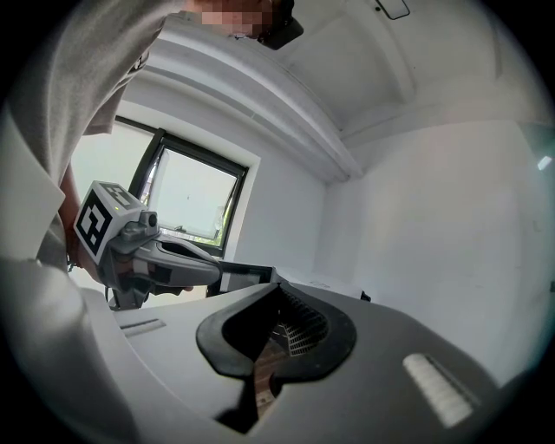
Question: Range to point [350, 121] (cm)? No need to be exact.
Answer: The camera is 154 cm from point [350, 121].

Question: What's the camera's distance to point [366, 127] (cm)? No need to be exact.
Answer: Close to 131 cm.

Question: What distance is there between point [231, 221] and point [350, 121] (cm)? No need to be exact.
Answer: 215 cm or so.

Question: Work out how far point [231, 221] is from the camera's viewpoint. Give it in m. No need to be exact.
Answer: The depth is 1.22 m.

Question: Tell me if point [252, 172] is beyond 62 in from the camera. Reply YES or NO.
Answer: NO

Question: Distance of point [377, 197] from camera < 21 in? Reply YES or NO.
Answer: NO

